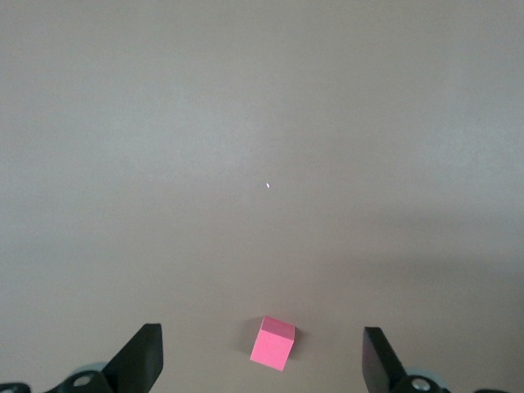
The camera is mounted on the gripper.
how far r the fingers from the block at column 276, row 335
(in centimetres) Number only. 44.4
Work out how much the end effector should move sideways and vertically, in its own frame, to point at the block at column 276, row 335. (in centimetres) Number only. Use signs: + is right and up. (-0.4, -18.0)
